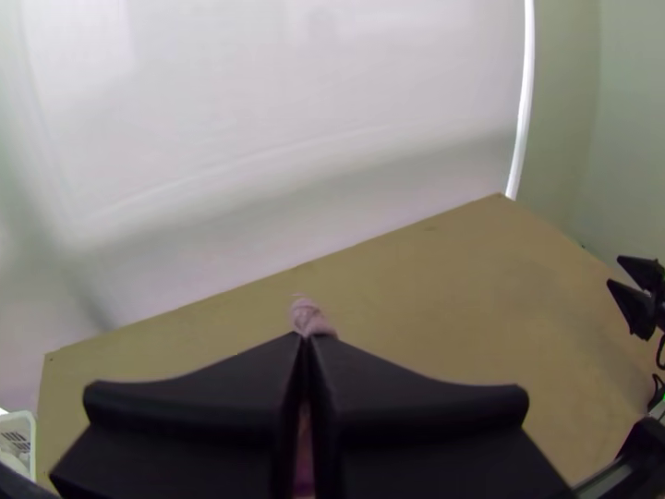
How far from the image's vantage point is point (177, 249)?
0.574m

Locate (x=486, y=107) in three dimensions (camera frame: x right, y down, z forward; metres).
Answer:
(0.457, -0.411, 0.789)

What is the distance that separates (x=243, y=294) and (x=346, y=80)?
45.8cm

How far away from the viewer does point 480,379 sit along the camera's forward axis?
0.402 meters

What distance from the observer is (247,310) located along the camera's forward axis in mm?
544

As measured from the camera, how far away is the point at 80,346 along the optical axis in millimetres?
463

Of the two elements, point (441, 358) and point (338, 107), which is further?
point (338, 107)

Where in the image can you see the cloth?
(310,316)

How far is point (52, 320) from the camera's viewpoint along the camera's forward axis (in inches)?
18.76

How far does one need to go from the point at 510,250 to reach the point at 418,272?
235 millimetres

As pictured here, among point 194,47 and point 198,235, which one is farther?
point 198,235

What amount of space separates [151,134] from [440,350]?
57.6 centimetres

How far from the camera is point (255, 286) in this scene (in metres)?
0.592

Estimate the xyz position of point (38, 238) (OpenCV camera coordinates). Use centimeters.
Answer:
(-53.4, -2.3, 39.7)

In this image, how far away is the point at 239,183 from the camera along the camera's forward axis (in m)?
0.571

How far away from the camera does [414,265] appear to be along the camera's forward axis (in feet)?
2.014

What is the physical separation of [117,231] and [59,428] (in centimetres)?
38.1

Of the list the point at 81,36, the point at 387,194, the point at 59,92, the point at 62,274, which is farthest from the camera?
the point at 387,194
